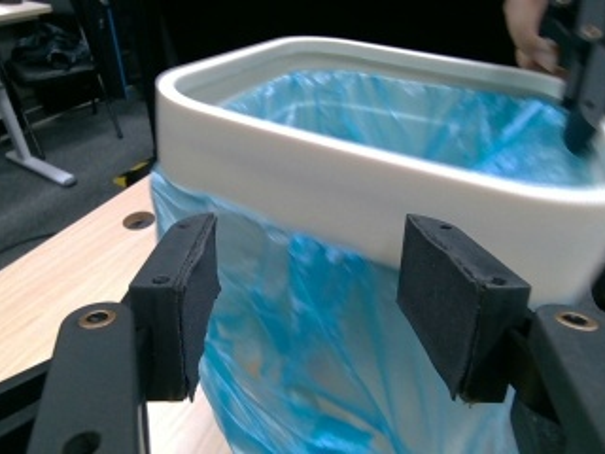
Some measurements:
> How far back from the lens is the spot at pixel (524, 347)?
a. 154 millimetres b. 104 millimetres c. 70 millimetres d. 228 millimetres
c.
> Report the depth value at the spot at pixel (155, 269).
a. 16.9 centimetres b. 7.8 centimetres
b.
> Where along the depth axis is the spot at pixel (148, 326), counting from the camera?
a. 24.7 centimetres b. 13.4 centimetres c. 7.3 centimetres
c.
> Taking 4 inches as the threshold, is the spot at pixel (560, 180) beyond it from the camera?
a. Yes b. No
a.
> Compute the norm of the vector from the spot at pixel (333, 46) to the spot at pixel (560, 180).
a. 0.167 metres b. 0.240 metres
a.
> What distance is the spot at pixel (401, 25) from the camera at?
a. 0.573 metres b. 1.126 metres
b.
